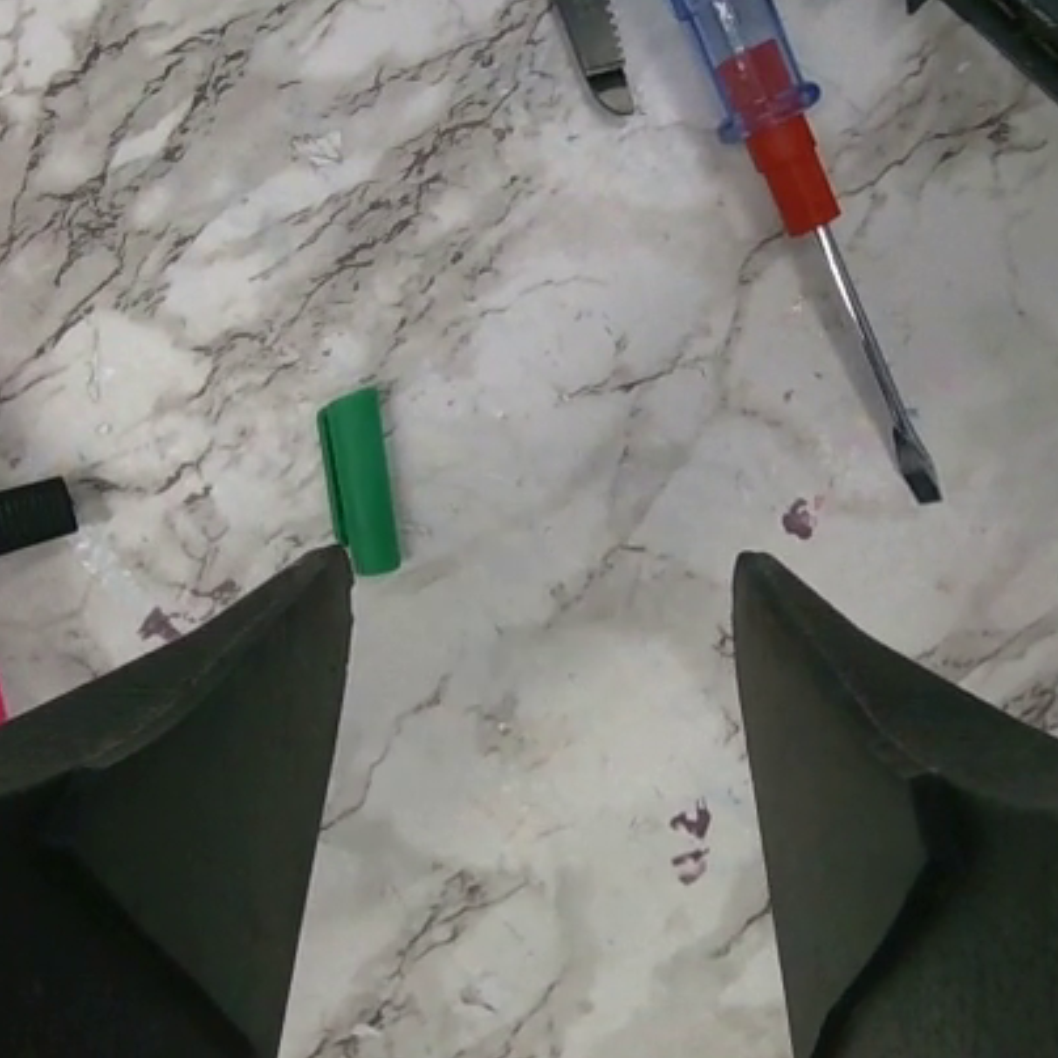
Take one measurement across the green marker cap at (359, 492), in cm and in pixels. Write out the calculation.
Physical size ≈ 4.2 cm
Edge pixels: (347, 394), (371, 578)
Apparent size = √((371 - 347)² + (578 - 394)²) = 186 px
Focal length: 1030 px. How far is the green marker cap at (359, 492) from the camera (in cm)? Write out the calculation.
Depth = focal length · physical size / apparent size = 1030 · 4.2 / 186 = 23.3 cm
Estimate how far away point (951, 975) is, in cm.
6.3
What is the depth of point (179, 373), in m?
0.23
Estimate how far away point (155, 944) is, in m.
0.08
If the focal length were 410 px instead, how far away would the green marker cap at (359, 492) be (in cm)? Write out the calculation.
Depth = focal length · physical size / apparent size = 410 · 4.2 / 186 = 9.3 cm
